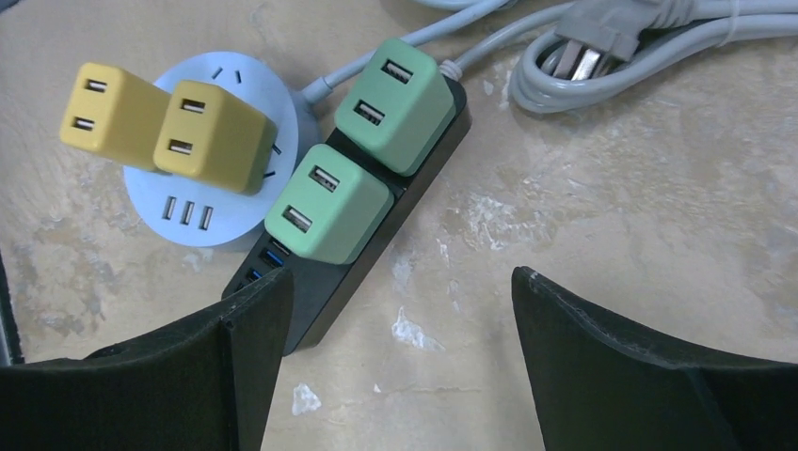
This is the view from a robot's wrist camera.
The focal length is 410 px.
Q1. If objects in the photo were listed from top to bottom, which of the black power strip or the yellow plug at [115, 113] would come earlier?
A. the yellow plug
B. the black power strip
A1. A

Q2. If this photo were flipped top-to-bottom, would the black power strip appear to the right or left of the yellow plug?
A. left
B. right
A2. B

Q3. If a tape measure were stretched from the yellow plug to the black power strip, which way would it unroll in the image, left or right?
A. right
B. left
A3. A

